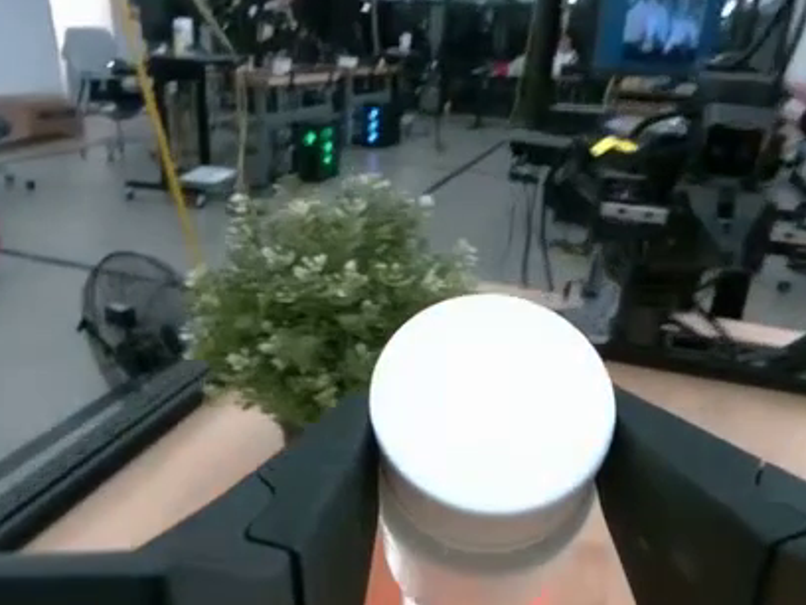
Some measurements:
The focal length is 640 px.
1. gripper aperture needed for the cap at <494, 404>? (Unit: centimeters) Digits only.
3.3
2. distance from camera to the cap at <494, 404>? (Unit: centimeters) Digits only.
8.8
